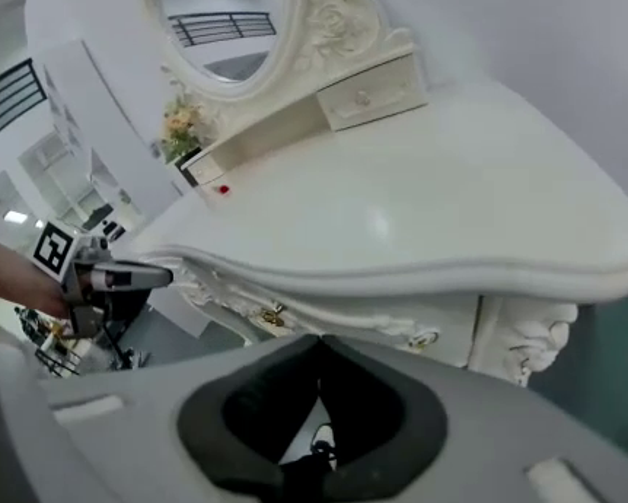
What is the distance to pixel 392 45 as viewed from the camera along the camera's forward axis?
0.917 feet

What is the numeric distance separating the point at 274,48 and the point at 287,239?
47.2cm

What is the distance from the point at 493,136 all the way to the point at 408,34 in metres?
0.307

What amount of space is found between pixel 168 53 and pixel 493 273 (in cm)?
89.8

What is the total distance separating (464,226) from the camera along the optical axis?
10.2 centimetres

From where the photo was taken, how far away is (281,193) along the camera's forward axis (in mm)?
258

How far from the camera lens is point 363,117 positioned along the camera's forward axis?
307 mm

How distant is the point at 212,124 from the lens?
60.3cm

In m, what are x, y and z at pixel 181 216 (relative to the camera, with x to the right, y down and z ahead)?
(-0.315, -0.077, 0.478)

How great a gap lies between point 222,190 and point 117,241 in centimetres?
129.3

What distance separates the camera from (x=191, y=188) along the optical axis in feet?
2.627

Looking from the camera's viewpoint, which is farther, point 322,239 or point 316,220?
point 316,220

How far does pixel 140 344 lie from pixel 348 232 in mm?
2324

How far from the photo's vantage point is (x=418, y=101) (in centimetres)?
26.1

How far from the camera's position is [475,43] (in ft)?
0.735

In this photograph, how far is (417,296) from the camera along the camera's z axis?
10.5cm

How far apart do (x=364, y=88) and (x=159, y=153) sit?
35.85 inches

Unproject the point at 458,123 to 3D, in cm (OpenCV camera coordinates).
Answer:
(15.3, -13.3, 18.3)

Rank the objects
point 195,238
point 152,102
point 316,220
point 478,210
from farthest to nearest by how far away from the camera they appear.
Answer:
1. point 152,102
2. point 195,238
3. point 316,220
4. point 478,210

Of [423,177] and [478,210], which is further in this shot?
[423,177]

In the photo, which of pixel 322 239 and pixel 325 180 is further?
pixel 325 180

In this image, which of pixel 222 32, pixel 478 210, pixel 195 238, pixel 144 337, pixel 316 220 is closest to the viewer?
pixel 478 210

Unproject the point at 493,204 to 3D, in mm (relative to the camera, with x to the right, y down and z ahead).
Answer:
(100, -24, 100)
